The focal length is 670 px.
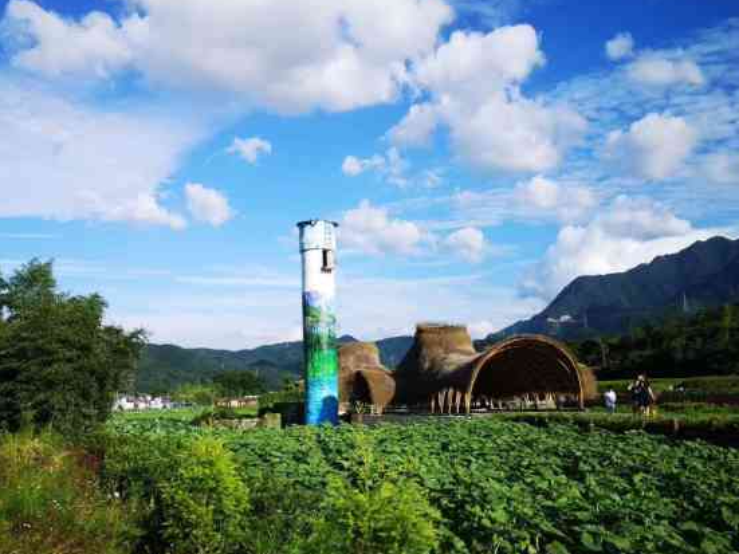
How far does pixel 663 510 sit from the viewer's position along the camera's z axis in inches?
247

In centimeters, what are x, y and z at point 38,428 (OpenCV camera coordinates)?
(-730, 334, 1451)

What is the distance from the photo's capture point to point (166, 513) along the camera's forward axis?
6.26 m

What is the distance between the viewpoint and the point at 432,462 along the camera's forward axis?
884cm

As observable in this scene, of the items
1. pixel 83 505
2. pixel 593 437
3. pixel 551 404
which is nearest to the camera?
pixel 83 505

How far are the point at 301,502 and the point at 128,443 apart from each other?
5.43 m

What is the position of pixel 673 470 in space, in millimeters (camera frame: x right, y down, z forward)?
(4051, 2578, 9175)

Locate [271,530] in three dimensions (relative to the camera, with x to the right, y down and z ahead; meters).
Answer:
(-0.81, 2.10, 5.54)

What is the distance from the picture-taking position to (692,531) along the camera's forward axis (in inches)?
228

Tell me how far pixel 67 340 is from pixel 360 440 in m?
12.6

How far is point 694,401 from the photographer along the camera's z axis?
25179 mm

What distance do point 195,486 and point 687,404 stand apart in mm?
20219

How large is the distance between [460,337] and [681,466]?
2189 cm

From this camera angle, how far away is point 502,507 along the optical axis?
228 inches

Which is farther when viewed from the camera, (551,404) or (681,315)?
(681,315)

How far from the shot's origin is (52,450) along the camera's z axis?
11.2 m

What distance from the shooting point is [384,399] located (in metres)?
32.0

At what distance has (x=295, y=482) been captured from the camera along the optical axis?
7039 millimetres

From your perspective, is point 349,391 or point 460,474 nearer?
point 460,474

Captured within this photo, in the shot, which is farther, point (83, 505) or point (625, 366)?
point (625, 366)

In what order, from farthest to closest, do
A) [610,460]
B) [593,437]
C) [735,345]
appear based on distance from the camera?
[735,345]
[593,437]
[610,460]

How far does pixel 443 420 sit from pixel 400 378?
12415mm

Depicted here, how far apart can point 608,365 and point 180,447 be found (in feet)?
163
